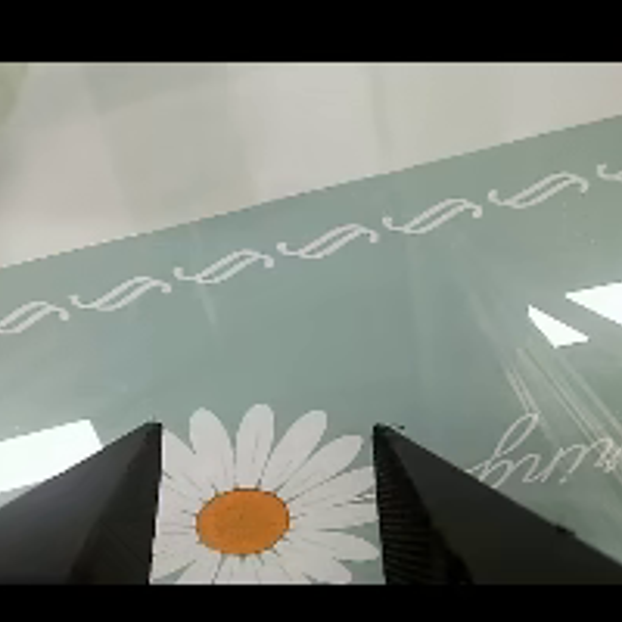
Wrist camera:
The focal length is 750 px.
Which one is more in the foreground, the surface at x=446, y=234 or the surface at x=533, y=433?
the surface at x=446, y=234

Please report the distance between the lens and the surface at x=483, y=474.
roughly 11.8 in

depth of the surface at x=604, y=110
roughly 9.1 in

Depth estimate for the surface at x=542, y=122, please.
roughly 9.1 in

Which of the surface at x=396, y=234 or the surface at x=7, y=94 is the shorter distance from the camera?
the surface at x=7, y=94

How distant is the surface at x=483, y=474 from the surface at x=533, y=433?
roughly 1.0 in

